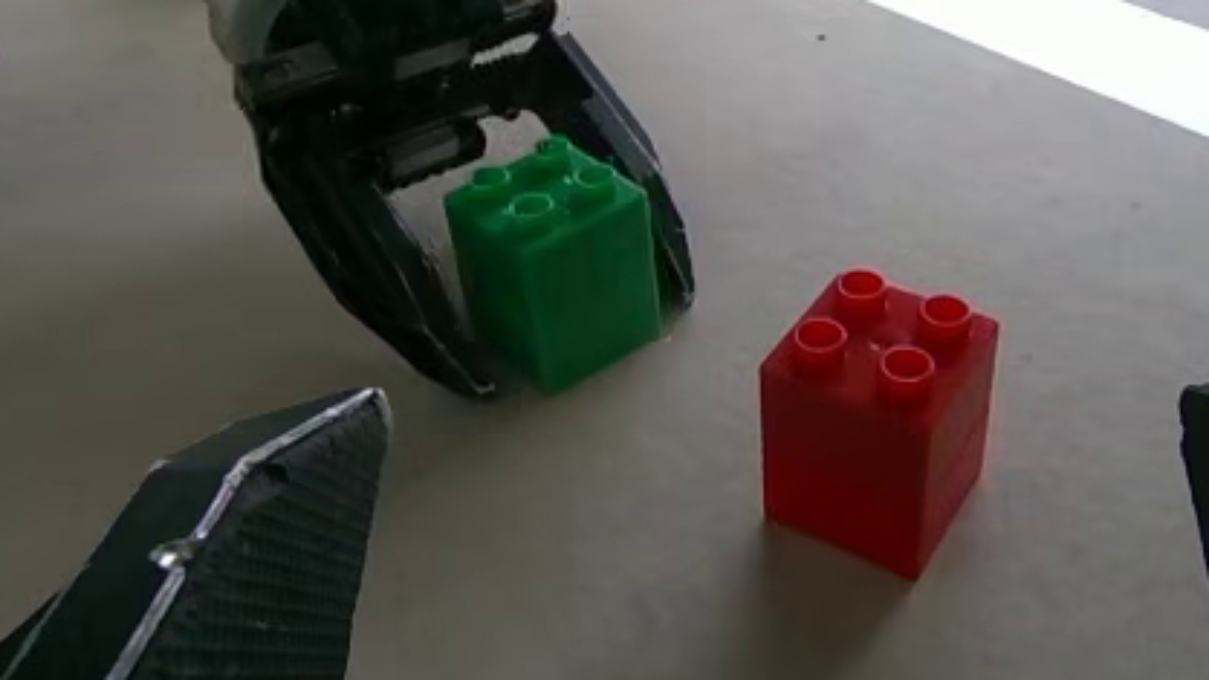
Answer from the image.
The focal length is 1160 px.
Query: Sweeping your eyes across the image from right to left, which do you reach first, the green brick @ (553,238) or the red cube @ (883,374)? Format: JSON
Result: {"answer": "the red cube"}
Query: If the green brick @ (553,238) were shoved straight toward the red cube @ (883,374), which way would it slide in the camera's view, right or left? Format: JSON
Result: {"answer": "right"}
